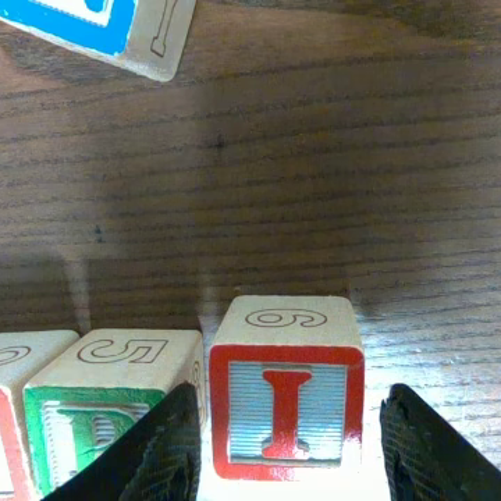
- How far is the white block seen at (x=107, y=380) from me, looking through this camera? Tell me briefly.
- The camera sees the white block seen at (x=107, y=380) at a depth of 9.2 cm.
